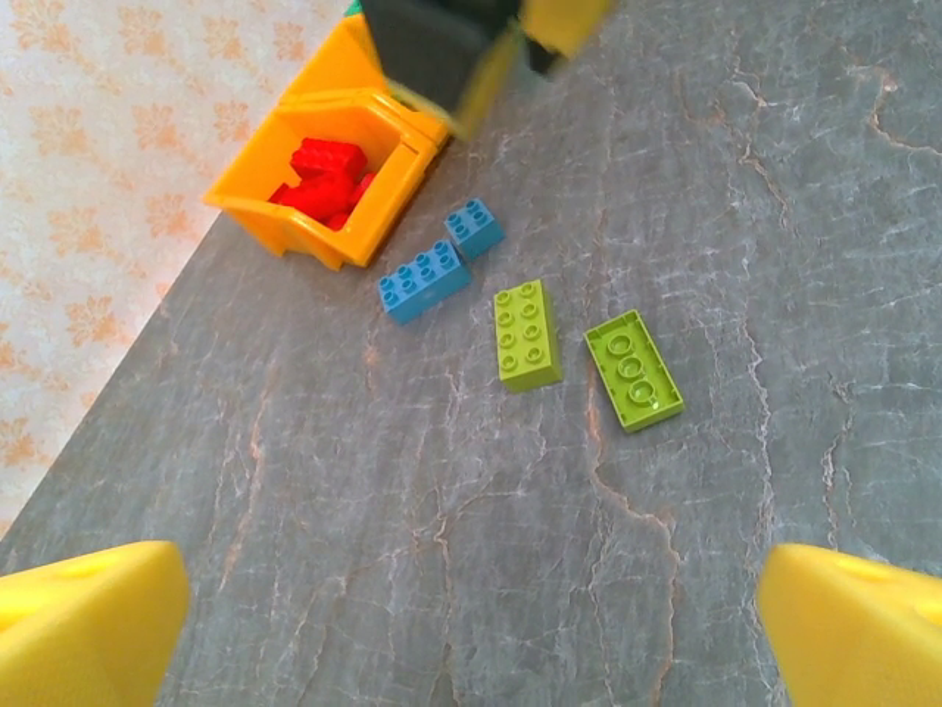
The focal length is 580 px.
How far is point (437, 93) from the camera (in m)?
0.213
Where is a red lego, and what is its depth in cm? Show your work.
Position in the image: (315, 158)
Opposite edges: (292, 158), (367, 160)
Apparent span = √((367 - 292)² + (160 - 158)²) = 75 px
Actual span ≈ 7.0 cm
Depth = focal length × actual span / apparent span = 580 × 7.0 / 75 = 54.1 cm
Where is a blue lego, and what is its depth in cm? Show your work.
Position in the image: (436, 273)
Opposite edges: (384, 306), (459, 259)
Apparent span = √((459 - 384)² + (306 - 259)²) = 89 px
Actual span ≈ 6.2 cm
Depth = focal length × actual span / apparent span = 580 × 6.2 / 89 = 40.4 cm
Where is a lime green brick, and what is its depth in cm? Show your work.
Position in the image: (639, 383)
Opposite edges: (605, 384), (661, 359)
Apparent span = √((661 - 605)² + (384 - 359)²) = 61 px
Actual span ≈ 3.2 cm
Depth = focal length × actual span / apparent span = 580 × 3.2 / 61 = 30.4 cm
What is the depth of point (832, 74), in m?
0.351
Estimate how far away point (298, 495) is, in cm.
39.0
